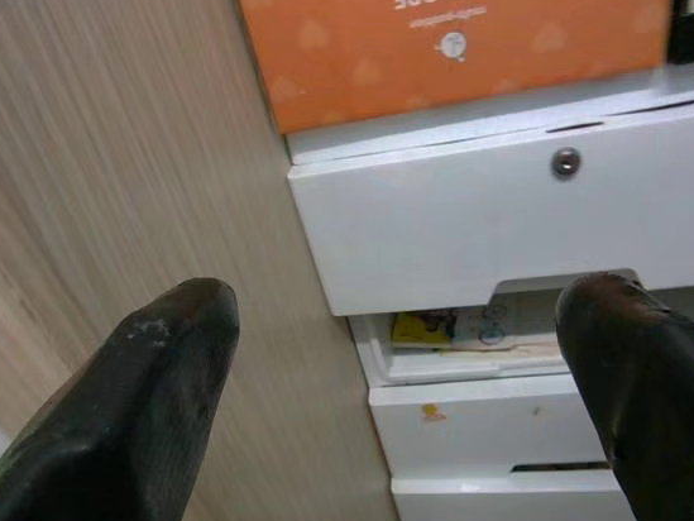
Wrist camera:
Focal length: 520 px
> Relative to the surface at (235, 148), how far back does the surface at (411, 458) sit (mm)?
251 mm.
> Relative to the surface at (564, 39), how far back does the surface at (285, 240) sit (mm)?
78 mm.
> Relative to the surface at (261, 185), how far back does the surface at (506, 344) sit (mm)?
152 mm.
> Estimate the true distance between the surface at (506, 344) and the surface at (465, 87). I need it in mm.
278 mm.
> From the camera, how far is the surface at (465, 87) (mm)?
334 mm.
